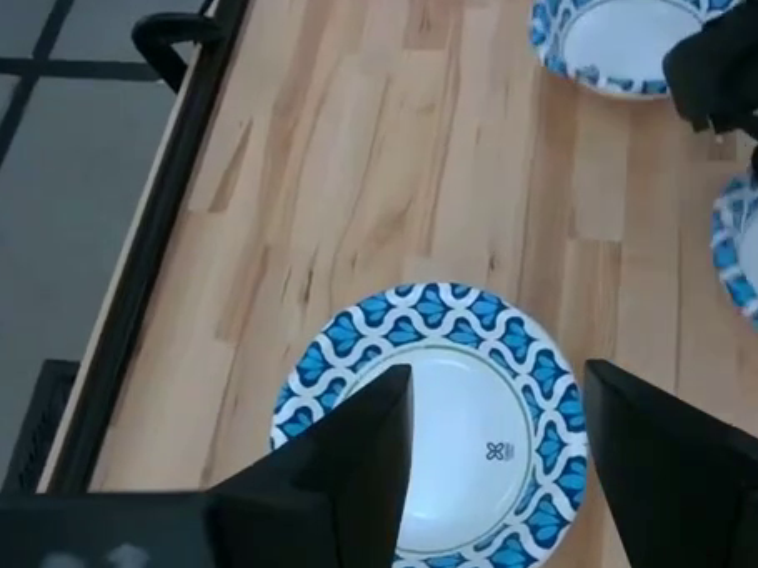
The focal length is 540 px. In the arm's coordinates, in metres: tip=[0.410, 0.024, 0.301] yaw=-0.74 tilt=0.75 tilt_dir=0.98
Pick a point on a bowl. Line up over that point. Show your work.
Bowl: pixel (500, 442)
Where the gripper would land: (516, 472)
Error right in the image: about -0.009 m
Error up in the image: about 0.019 m
Image right, in the arm's axes = (cos(yaw), sin(yaw)) = (cos(-0.74), sin(-0.74)) = (0.738, -0.674)
Image up, in the arm's axes = (-sin(yaw), cos(yaw)) = (0.674, 0.738)
Move = error right * image right + error up * image up = -0.009 * (0.738, -0.674) + 0.019 * (0.674, 0.738) = (0.006, 0.020) m
Target = tip + move = (0.410, 0.024) + (0.006, 0.020) = (0.416, 0.044) m
Distance to move = sqrt(0.006^2 + 0.020^2) = 0.021 m
Already lined up (within 0.02 m)? 0.021 >= 0.02, so no
